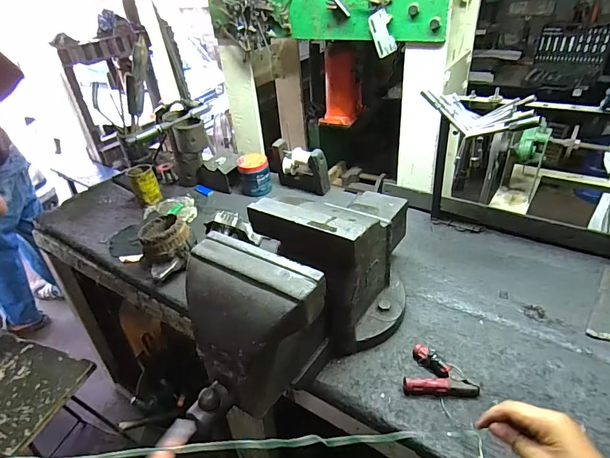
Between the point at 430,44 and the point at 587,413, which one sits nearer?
the point at 587,413

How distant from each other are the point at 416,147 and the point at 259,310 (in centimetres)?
85.1

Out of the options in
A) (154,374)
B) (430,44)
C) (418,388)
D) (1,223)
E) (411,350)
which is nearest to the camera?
(418,388)

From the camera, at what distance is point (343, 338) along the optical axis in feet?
2.202

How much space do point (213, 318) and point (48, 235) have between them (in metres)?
0.933

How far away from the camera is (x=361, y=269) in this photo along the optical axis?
612 millimetres

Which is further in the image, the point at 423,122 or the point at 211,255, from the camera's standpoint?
the point at 423,122

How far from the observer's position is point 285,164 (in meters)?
1.161

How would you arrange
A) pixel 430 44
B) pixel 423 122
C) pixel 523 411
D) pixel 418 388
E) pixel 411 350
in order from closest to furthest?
pixel 523 411, pixel 418 388, pixel 411 350, pixel 430 44, pixel 423 122

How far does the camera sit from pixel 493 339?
70.6cm

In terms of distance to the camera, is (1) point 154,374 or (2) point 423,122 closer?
(2) point 423,122

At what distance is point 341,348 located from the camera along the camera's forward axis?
0.682 metres

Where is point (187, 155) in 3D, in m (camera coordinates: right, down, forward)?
(-0.364, -0.227, 1.210)

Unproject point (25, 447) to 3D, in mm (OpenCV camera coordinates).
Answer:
(-688, 539, 960)

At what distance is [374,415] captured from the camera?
0.608 m

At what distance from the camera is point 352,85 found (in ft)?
4.341

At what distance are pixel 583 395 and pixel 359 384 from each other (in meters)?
0.344

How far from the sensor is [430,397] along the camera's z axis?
629 mm

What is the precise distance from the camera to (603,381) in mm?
622

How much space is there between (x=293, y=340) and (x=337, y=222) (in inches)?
7.28

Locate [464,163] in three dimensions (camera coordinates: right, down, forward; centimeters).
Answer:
(33.1, -13.5, 80.6)

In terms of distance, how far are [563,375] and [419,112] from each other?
733 mm

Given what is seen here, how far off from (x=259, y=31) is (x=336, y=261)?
0.885 m
